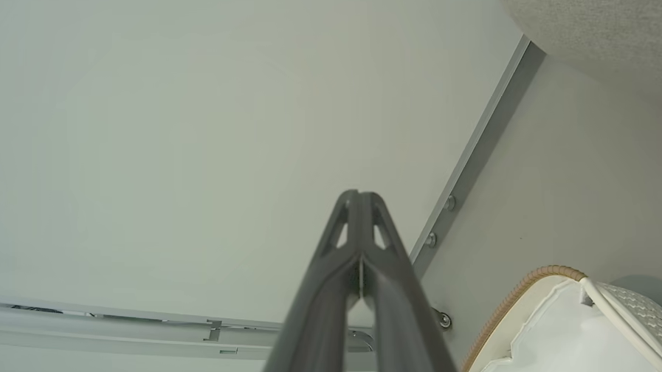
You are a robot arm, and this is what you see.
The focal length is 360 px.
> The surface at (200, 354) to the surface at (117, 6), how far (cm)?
65.9
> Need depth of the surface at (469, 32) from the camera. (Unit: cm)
59.4
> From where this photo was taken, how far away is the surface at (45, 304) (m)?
0.788
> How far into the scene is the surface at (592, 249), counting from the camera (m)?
0.497
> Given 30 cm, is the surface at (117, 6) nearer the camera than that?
nope
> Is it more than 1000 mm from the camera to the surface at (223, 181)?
nope
